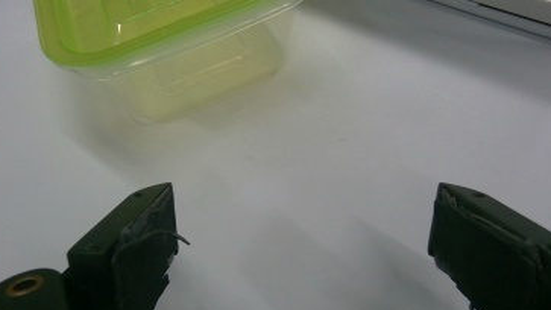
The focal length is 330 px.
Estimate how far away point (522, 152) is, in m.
0.135
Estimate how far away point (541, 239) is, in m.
0.063
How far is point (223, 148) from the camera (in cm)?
15.1
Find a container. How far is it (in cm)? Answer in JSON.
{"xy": [170, 50], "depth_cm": 12.0}
